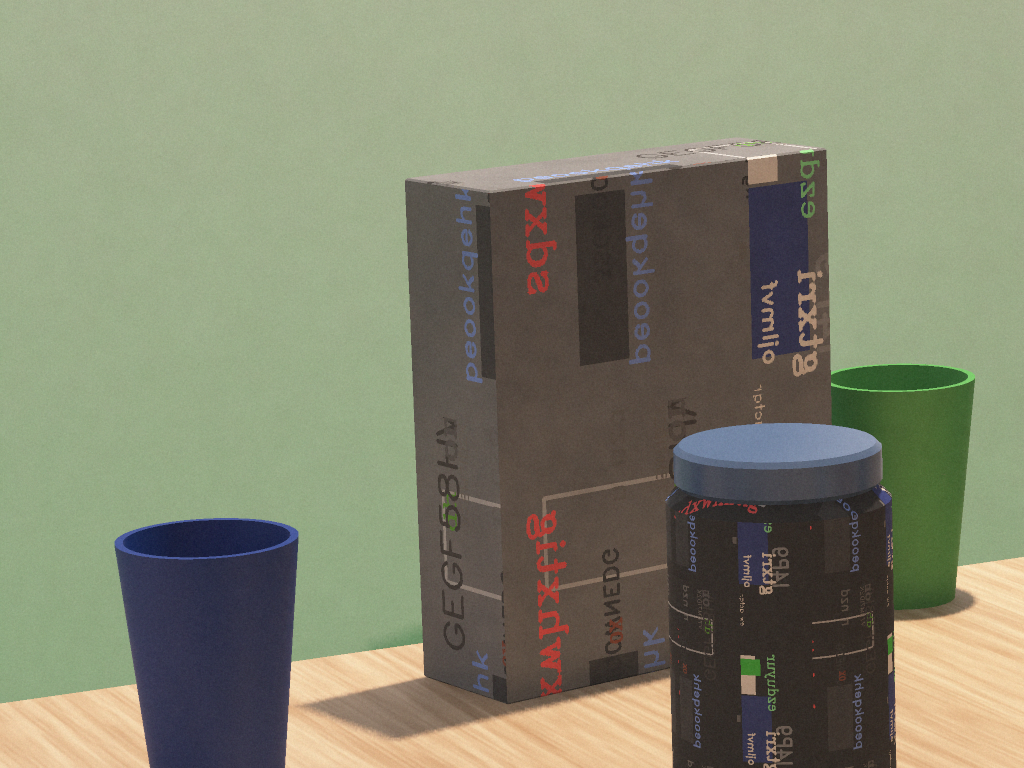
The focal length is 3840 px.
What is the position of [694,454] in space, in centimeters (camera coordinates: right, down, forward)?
(6.3, 2.4, 132.7)

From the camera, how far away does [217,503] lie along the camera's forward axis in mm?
4193

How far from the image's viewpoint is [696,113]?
13.491 feet

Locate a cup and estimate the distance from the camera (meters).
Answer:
(915, 465), 1.610 meters

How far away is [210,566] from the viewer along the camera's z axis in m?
1.336

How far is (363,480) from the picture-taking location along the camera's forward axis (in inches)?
164.85

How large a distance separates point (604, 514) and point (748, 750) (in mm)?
210

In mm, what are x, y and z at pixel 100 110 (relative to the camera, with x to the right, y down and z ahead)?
(-441, -293, 4115)

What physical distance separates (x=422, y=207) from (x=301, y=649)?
275.2cm

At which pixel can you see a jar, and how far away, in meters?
[781, 599], 1.312 meters

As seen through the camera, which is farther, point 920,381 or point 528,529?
point 920,381

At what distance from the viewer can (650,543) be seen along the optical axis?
153.1 cm

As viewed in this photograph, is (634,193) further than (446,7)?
No

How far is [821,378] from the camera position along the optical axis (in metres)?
1.572

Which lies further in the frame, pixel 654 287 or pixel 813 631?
pixel 654 287

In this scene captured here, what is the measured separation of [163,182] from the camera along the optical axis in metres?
4.129

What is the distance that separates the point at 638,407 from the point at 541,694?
120 mm

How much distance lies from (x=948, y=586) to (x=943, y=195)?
8.280 ft

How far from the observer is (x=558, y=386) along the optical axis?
1.494m
